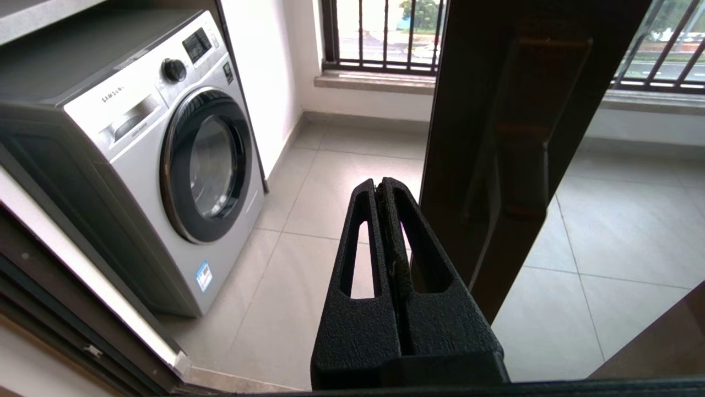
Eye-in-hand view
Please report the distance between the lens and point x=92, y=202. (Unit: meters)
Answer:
0.880 m
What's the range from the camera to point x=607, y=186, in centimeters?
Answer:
168.2 cm
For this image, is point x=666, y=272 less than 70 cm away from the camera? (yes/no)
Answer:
no
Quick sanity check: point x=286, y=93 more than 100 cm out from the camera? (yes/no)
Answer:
yes
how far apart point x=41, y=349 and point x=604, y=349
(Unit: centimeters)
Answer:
154.8 cm
